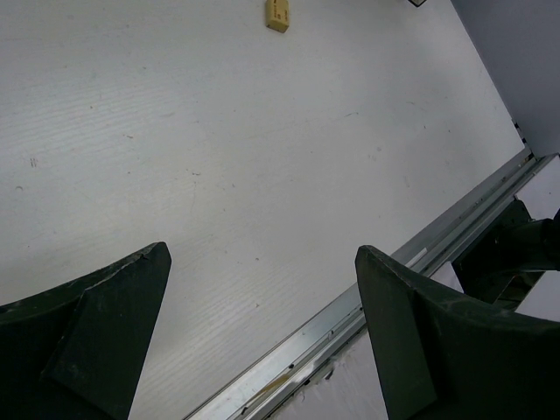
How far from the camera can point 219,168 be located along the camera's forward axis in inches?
11.54

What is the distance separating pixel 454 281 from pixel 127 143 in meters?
0.374

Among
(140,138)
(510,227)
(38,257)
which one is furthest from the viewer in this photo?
(510,227)

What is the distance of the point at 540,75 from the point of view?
0.570 meters

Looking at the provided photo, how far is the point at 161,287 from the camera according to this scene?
0.469ft

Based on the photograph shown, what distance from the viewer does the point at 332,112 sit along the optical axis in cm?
37.3

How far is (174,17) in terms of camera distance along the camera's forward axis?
12.05 inches

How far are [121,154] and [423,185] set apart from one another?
0.339 m

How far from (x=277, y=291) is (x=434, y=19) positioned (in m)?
0.494

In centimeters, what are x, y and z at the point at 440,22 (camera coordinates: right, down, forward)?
(26.0, -29.7, 52.9)

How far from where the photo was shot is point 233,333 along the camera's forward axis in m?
0.267

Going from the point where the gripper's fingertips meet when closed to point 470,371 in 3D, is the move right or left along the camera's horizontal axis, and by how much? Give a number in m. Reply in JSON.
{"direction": "right", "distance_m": 0.042}

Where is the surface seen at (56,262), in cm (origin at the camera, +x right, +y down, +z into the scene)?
(-14.2, 3.2, 22.2)

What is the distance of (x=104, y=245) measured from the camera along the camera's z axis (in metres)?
0.238

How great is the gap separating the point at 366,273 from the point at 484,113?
20.50 inches

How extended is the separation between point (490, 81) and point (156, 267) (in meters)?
0.635

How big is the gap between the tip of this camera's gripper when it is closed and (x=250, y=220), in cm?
14.7

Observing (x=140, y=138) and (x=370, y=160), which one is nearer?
(x=140, y=138)

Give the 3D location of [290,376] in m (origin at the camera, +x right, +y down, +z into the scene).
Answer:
(0.014, 0.136, 0.284)

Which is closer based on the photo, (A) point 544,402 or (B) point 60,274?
(A) point 544,402

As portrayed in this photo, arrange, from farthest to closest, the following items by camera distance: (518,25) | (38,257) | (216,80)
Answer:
(518,25), (216,80), (38,257)

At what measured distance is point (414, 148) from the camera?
42.5 centimetres

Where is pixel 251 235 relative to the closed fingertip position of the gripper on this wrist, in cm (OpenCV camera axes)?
(-1.3, 0.2, 14.3)

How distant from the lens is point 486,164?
1.632 feet

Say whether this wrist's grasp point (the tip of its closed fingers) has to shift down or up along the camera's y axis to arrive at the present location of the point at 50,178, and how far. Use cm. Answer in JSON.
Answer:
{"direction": "up", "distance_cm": 4.0}

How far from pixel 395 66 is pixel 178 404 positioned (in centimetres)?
44.8

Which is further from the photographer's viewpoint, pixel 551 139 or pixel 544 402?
pixel 551 139
